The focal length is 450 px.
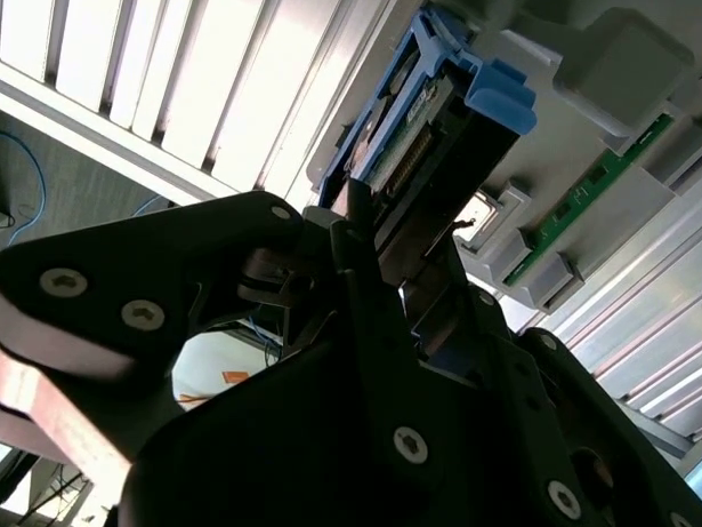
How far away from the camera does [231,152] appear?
12.60 inches

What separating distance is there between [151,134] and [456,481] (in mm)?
323

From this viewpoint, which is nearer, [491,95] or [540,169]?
[491,95]

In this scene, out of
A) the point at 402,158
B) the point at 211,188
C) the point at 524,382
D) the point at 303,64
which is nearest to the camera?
the point at 524,382

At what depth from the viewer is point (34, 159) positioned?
131.1cm

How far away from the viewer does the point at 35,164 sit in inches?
51.97

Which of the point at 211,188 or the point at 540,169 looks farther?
the point at 211,188

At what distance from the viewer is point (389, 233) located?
5.36 inches

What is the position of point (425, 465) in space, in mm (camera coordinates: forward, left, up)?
(63, -10, -28)

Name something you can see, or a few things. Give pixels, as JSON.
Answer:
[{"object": "disk", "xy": [432, 103]}]

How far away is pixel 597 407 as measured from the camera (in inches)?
3.95

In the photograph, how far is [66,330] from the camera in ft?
0.204

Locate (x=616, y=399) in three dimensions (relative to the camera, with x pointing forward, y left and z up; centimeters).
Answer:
(38.9, -23.2, -11.9)

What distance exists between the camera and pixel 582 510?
2.59 inches

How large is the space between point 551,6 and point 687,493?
24.4cm

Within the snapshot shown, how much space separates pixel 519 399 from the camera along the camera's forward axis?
3.26 inches

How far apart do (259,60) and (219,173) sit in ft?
0.284

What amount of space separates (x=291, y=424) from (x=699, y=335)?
391mm
